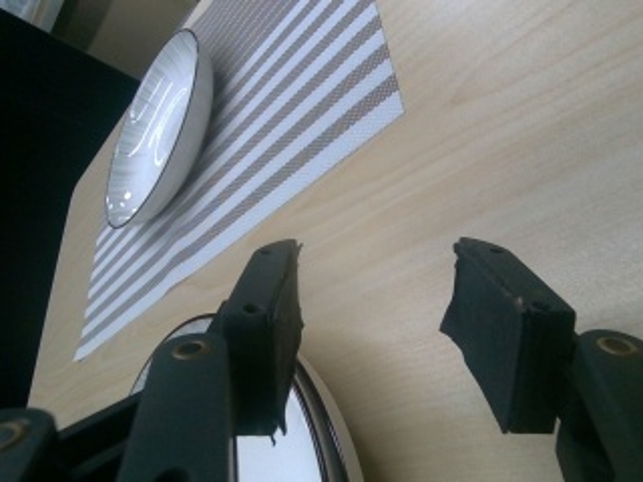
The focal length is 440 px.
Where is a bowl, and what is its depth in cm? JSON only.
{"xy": [167, 115], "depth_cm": 41.9}
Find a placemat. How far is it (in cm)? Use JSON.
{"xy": [306, 93], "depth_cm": 26.4}
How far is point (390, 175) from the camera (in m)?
0.20
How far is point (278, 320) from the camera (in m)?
0.08
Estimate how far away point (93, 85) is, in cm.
146.7
